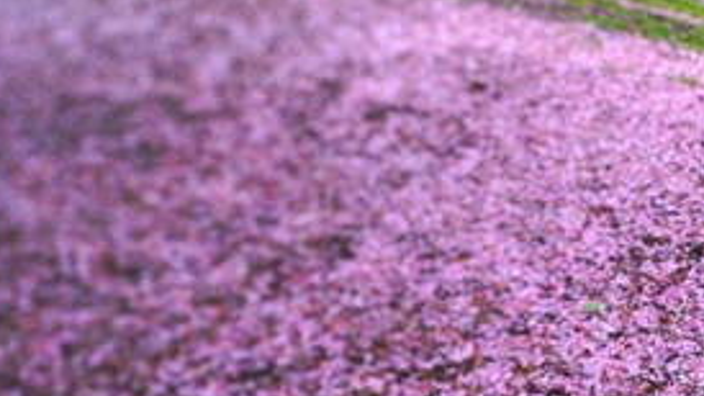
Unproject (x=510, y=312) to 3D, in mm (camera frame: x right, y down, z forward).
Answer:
(379, 274, 2832)

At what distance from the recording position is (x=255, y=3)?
11.6 m

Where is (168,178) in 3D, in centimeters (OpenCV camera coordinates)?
(-117, -13, 787)

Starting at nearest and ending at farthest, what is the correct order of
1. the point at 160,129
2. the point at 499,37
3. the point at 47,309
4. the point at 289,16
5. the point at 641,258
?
the point at 641,258, the point at 499,37, the point at 47,309, the point at 160,129, the point at 289,16

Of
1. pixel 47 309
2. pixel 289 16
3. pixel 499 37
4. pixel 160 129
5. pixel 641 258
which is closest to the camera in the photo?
pixel 641 258

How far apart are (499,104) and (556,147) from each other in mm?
1472

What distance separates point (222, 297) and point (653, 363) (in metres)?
3.75

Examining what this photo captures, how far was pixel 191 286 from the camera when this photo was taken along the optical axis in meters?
6.15

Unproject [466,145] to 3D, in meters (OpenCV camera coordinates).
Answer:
(0.48, -0.22, 4.95)

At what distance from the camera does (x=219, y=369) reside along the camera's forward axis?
5.03m

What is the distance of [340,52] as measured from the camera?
8.66m

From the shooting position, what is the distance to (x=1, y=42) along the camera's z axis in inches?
481

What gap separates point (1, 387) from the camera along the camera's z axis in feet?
20.4

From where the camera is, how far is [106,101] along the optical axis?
9.88m

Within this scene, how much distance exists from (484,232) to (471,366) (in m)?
0.60

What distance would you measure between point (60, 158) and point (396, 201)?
4.26 metres

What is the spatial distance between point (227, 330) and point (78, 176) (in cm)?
342

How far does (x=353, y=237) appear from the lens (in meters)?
5.38

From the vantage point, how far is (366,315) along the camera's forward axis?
435 centimetres

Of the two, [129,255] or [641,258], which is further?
[129,255]

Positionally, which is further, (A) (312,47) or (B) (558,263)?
(A) (312,47)

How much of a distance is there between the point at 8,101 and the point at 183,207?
372 centimetres

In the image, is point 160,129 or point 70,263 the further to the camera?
point 160,129
